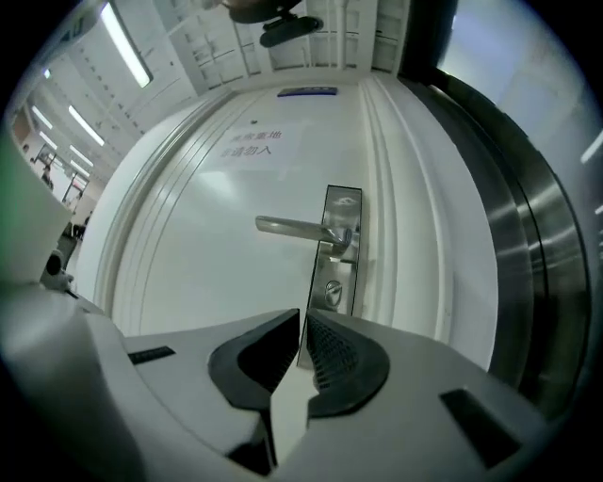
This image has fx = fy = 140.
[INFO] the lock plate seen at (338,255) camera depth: 21.6 centimetres
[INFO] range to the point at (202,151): 42.9 centimetres
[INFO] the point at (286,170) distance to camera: 31.1 centimetres
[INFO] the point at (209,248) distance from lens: 26.2 centimetres
